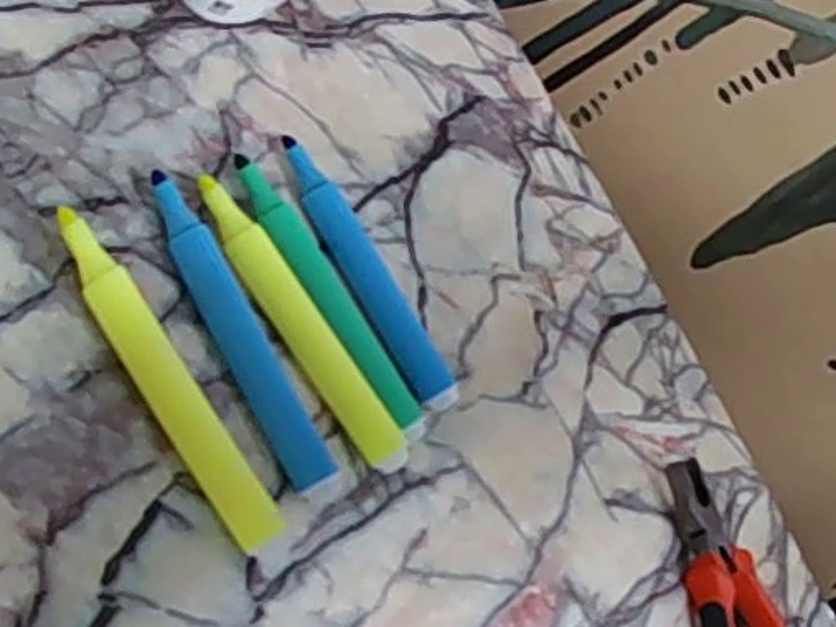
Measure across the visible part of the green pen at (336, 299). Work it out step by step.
True size ≈ 11.9 cm
Edge pixels: (237, 156), (423, 425)
Apparent size = √((423 − 237)² + (425 − 156)²) = 327 px
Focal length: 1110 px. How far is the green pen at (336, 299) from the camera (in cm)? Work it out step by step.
Depth = focal length × true size ÷ apparent size = 1110 × 11.9 ÷ 327 = 40.4 cm
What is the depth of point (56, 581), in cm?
26.3
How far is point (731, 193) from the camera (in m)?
0.712
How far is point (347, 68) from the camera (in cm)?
48.8
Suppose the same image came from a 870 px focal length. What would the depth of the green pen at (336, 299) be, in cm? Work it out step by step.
Depth = focal length × true size ÷ apparent size = 870 × 11.9 ÷ 327 = 31.7 cm
